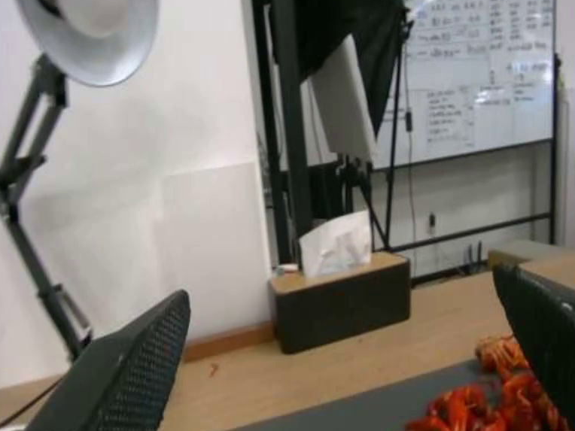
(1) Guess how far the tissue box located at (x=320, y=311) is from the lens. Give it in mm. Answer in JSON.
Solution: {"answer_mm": 578}
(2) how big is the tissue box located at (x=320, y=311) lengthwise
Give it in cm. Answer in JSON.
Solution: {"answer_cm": 22.8}
